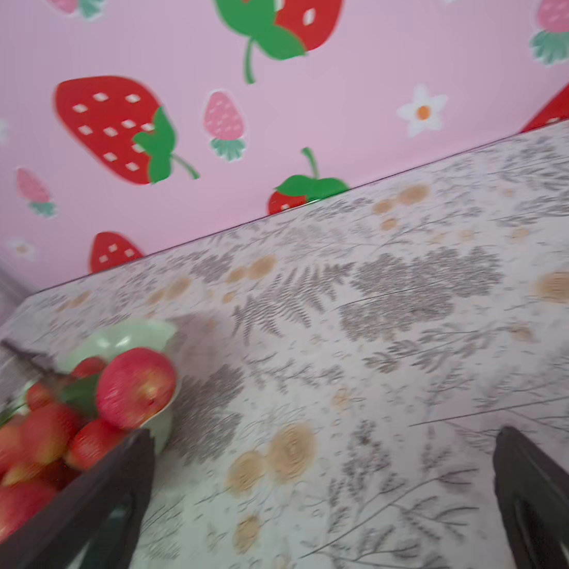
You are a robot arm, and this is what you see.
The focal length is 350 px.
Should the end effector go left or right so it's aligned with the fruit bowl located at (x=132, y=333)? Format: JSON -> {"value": "left"}
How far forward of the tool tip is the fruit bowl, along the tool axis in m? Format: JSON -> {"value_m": 0.253}
